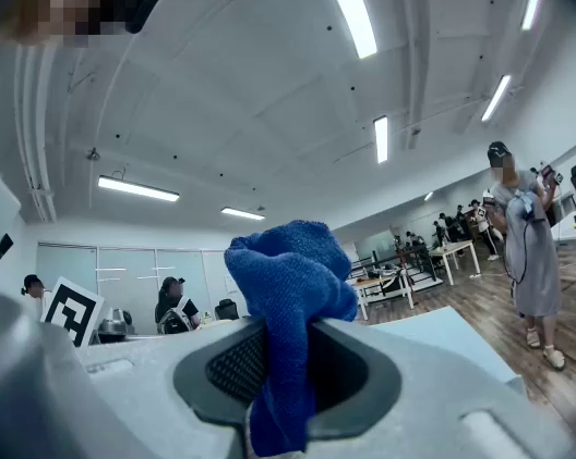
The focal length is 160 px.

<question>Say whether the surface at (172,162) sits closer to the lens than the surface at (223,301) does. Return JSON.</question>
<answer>{"result": true}</answer>
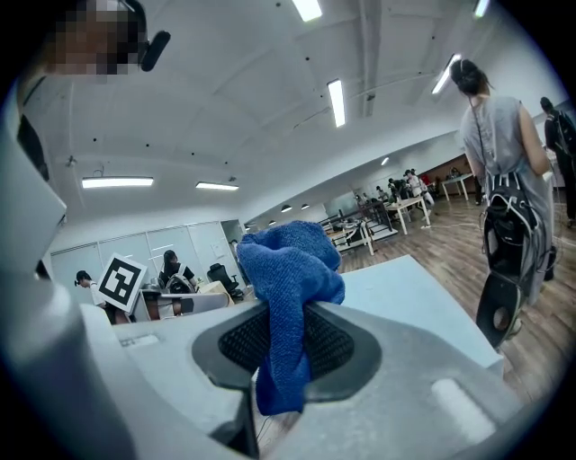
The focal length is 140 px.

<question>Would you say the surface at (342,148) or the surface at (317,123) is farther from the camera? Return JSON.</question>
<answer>{"result": "surface at (342,148)"}</answer>
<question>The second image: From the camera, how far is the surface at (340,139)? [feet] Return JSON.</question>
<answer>{"result_ft": 10.9}</answer>
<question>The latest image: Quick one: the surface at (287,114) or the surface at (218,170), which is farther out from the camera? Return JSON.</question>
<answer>{"result": "surface at (218,170)"}</answer>
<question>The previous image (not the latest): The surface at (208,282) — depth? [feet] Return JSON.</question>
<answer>{"result_ft": 11.5}</answer>
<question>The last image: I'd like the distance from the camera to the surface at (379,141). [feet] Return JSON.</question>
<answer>{"result_ft": 9.6}</answer>
